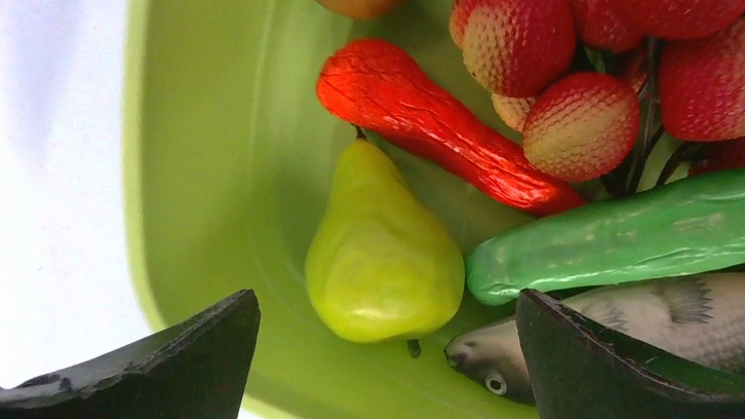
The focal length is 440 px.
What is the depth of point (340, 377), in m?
0.202
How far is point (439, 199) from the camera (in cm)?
22.4
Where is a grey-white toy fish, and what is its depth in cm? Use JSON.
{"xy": [728, 318], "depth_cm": 17.5}
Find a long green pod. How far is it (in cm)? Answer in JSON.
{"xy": [721, 220], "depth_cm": 15.0}
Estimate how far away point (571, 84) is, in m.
0.143
